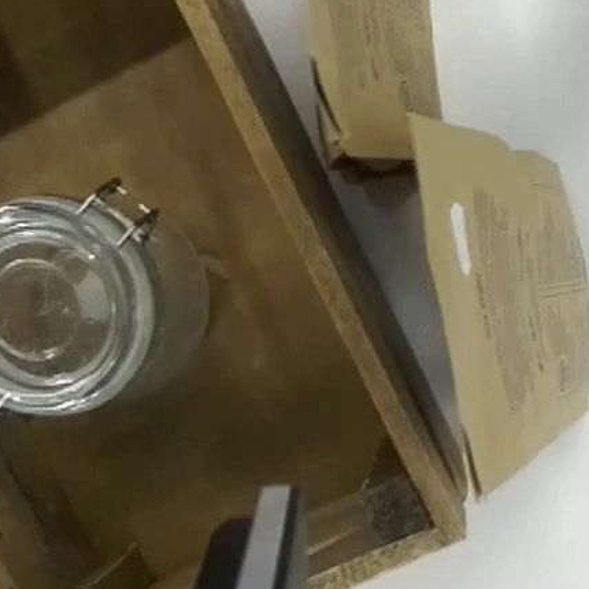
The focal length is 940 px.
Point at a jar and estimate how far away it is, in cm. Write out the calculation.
Location: (71, 282)
Edge pixels: (45, 198), (90, 410)
Size in pixels = sqrt((90 - 45)^2 + (410 - 198)^2) = 217 px
Actual size ≈ 9.2 cm
Distance from the camera = focal length * actual size / size in pixels = 940 * 9.2 / 217 = 39.9 cm
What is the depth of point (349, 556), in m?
0.377
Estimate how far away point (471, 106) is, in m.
0.476
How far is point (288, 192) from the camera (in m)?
0.350
